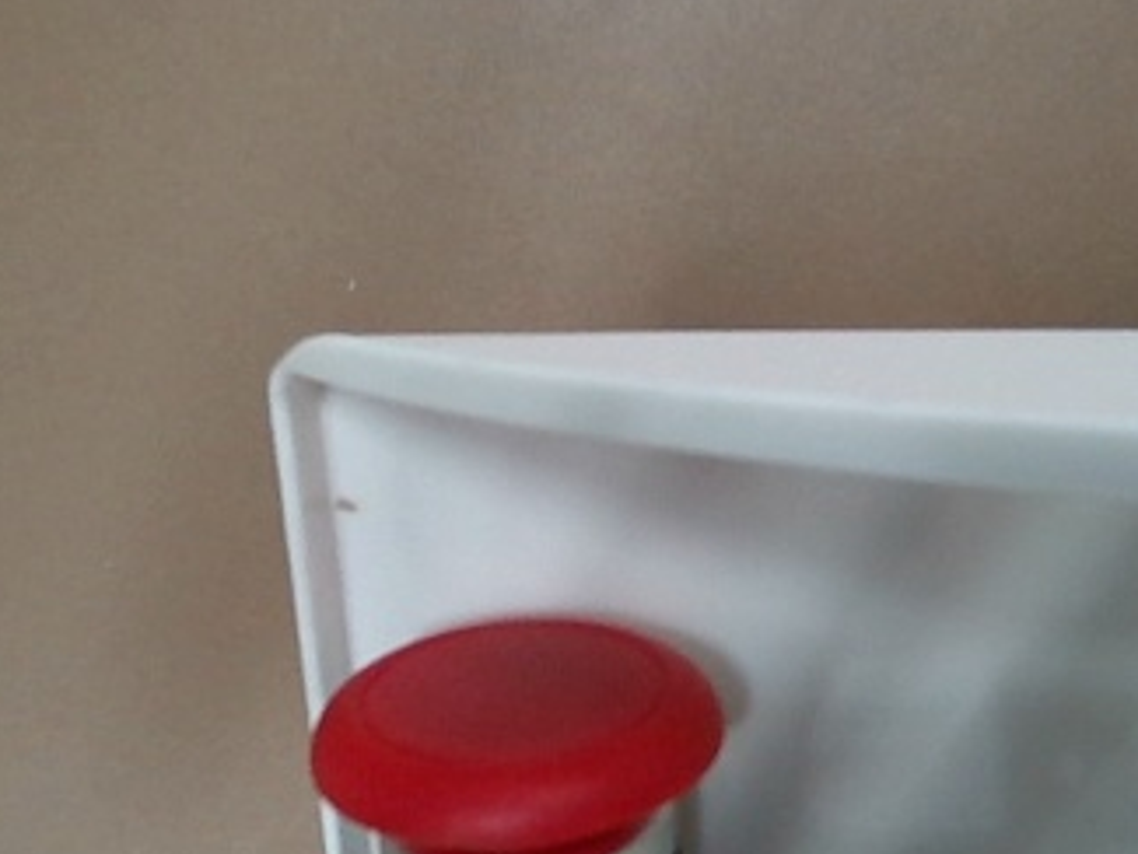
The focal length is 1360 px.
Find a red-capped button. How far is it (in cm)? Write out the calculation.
Location: (519, 747)
Opposite edges: (326, 795), (717, 697)
Apparent span = sqrt((717 - 326)**2 + (795 - 697)**2) = 403 px
Actual span ~ 3.9 cm
Depth = focal length * actual span / apparent span = 1360 * 3.9 / 403 = 13.2 cm
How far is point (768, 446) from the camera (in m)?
0.118
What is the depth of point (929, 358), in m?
0.128
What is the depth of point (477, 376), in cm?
12.6
